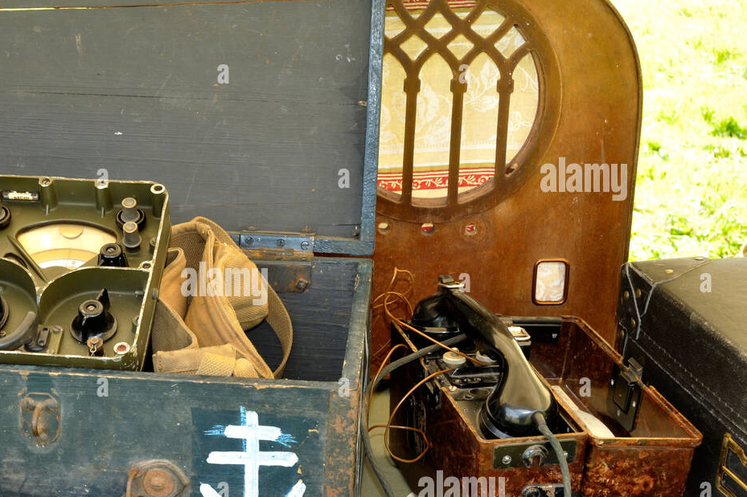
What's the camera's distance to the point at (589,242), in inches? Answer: 63.0 in.
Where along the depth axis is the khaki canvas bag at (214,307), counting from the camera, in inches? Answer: 51.8 in.
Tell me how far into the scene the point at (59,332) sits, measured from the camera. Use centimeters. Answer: 119.7 cm.
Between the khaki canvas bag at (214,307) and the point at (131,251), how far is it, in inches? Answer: 3.9 in.
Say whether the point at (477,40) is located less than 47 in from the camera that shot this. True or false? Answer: False.
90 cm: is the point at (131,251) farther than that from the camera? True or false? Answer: True.
